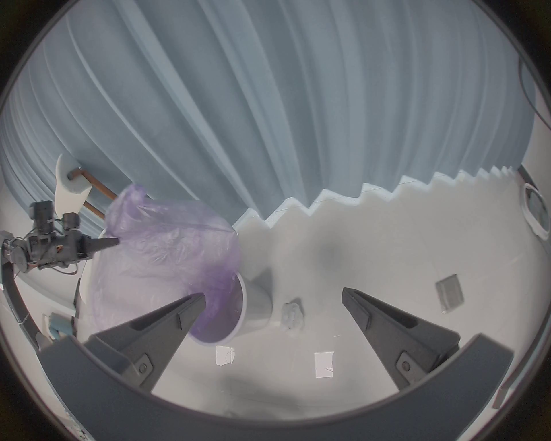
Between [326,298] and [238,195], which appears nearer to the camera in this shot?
[326,298]

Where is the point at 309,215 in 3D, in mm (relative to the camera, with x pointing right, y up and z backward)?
(155, 30, -663)

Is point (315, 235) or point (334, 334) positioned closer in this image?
point (334, 334)

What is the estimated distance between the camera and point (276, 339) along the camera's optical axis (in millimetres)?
430

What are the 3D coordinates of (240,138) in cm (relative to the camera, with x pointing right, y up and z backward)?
(-10.7, 25.7, -41.6)

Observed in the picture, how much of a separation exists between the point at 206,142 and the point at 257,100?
0.233m

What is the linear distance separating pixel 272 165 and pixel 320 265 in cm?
42.4

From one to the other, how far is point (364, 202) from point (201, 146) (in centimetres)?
69.8

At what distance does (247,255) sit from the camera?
653 millimetres

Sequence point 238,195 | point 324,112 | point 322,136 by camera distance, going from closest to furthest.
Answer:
1. point 324,112
2. point 322,136
3. point 238,195

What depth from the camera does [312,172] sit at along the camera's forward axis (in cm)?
53.6

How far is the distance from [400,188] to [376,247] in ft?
1.109

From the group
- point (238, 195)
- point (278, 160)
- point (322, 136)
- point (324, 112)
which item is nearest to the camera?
point (324, 112)

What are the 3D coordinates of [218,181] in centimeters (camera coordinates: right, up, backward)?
(-23.4, 16.4, -57.8)

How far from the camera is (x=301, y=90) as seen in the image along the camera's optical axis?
0.304m

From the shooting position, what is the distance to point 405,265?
412 mm

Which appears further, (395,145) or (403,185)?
(403,185)

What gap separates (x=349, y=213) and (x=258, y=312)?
1.700ft

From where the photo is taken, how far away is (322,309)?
0.442 metres

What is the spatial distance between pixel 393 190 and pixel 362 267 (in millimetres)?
388

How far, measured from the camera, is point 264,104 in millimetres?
342

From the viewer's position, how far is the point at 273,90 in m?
0.283

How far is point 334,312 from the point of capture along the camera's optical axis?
1.393 feet
